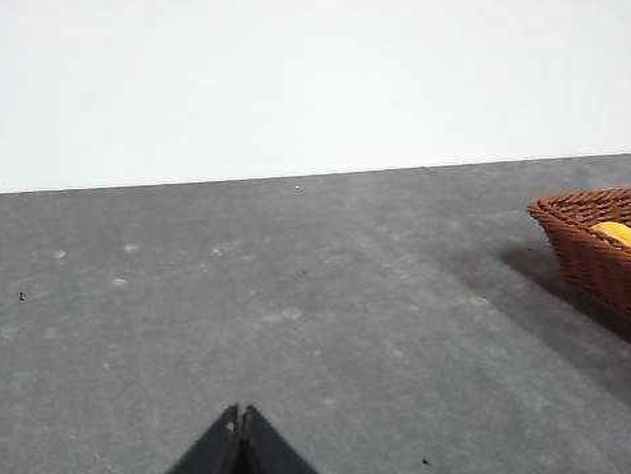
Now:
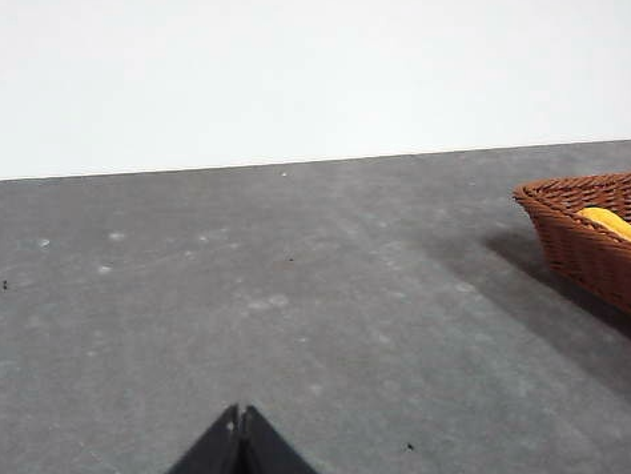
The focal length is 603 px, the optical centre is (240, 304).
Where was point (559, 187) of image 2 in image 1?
[574, 200]
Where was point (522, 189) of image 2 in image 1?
[536, 203]
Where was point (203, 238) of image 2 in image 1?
[216, 251]
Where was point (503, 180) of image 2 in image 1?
[517, 193]
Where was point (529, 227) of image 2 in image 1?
[543, 240]
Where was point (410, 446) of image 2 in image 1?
[425, 461]
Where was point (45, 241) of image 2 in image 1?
[61, 253]
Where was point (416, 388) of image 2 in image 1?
[430, 402]
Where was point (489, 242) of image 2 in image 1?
[503, 256]
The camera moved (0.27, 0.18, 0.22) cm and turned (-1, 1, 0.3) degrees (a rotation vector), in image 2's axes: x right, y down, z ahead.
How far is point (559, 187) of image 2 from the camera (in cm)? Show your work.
In image 1: (574, 200)
Lens distortion: small
Without the rotation = (574, 200) rotated by (1, -1, -0.3) degrees = (561, 188)
Parallax in x = 561 - 559 = 2 px, too small to triangulate
Depth ~ 51.4 cm
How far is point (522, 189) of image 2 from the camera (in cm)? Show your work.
In image 1: (536, 203)
Lens distortion: small
Without the rotation = (536, 203) rotated by (1, -1, -0.3) degrees = (523, 192)
Parallax in y = 192 - 189 = 3 px, too small to triangulate
Depth ~ 50.4 cm
